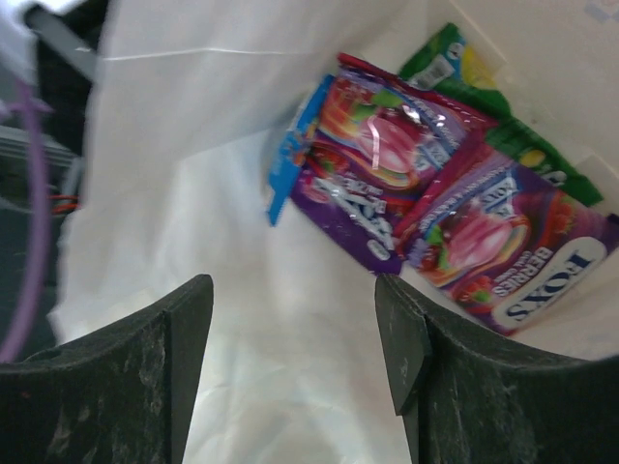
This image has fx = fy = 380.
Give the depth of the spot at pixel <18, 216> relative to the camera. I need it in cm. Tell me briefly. Somewhere near 25.8 centimeters.
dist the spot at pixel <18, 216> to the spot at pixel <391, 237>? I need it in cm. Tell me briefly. Approximately 26.7 centimeters.
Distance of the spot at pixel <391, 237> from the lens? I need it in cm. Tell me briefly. Approximately 30.0 centimeters.
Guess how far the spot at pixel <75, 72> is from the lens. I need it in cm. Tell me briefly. Roughly 16.6 centimeters from the viewpoint.
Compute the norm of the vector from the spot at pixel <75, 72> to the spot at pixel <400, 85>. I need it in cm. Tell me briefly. It comes to 21.1 centimeters.
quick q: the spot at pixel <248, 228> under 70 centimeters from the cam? Yes.
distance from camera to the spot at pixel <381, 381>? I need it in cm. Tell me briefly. Around 29.6 centimeters.
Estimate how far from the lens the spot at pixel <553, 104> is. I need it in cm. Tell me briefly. Depth: 27.5 centimeters.
